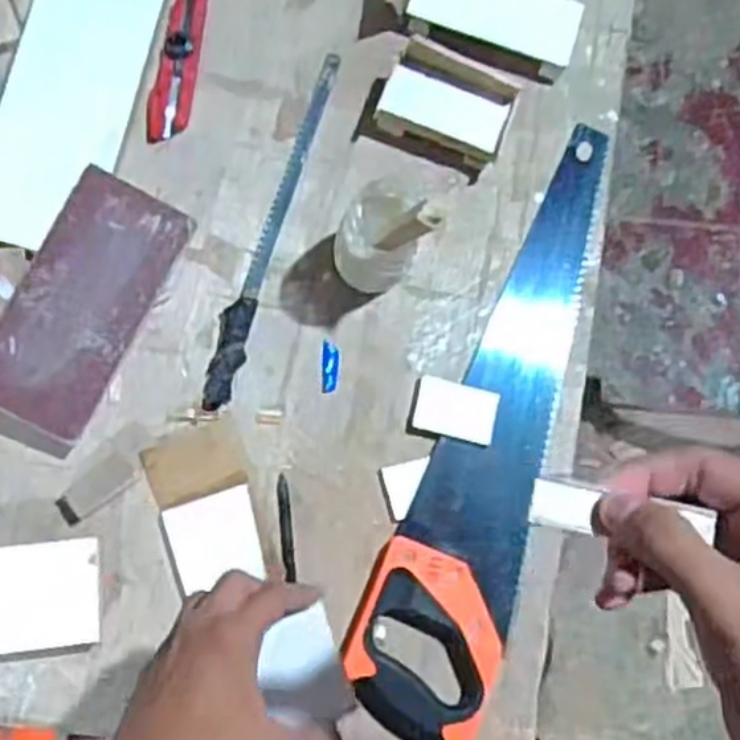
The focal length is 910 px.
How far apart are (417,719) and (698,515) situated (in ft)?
1.314

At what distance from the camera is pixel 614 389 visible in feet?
4.424

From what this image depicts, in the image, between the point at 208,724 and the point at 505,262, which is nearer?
the point at 208,724

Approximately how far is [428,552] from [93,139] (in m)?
0.417

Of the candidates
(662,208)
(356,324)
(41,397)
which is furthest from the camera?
(662,208)

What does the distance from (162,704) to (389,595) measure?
0.816 feet

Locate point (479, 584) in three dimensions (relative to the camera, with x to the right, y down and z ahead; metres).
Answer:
(0.086, 0.167, 0.702)

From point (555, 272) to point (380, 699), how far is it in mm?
371

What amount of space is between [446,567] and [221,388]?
223mm

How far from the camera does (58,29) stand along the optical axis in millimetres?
741

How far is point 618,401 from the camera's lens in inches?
53.22

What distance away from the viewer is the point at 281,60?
77.3 centimetres

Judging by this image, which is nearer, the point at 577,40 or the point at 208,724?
the point at 208,724

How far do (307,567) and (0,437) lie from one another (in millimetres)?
252

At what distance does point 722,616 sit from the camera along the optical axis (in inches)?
11.99

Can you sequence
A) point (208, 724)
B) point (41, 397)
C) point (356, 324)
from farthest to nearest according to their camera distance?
point (356, 324) > point (41, 397) > point (208, 724)

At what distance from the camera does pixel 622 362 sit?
53.16 inches

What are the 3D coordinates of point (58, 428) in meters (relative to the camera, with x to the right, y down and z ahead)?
(-0.227, 0.043, 0.677)

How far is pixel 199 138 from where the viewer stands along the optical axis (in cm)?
75.5

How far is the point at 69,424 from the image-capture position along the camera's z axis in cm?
68.0

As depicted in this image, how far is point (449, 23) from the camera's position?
0.777 m

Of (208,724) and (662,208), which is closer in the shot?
(208,724)

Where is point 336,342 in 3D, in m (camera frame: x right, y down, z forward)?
(-0.026, -0.022, 0.738)
